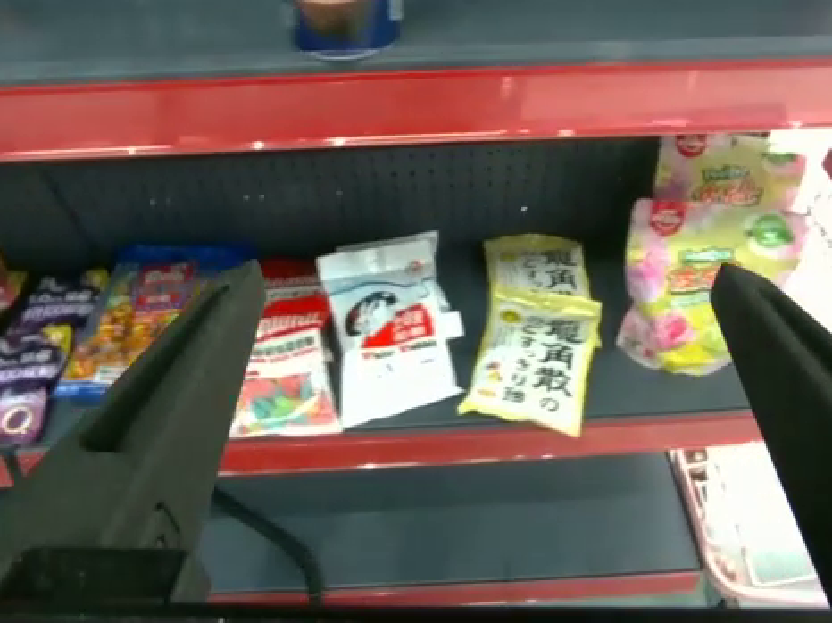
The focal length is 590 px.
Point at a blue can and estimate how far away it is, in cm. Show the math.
Pixel: (345, 13)
Edges: (288, 20), (400, 20)
Apparent size = 400 - 288 = 112 px
Real size ≈ 6.3 cm
Depth = focal length · real size / apparent size = 590 · 6.3 / 112 = 33.2 cm
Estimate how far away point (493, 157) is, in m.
0.74
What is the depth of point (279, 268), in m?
0.80
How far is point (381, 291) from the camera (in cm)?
71.4
